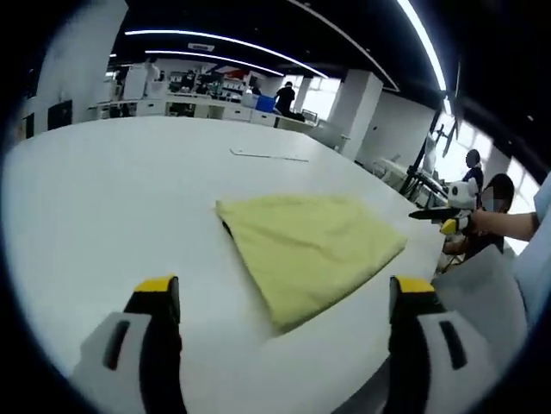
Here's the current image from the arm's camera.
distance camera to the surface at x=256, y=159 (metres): 0.52
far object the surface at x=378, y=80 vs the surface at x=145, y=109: surface at x=378, y=80
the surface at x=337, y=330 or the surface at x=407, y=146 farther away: surface at x=407, y=146
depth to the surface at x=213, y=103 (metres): 2.03
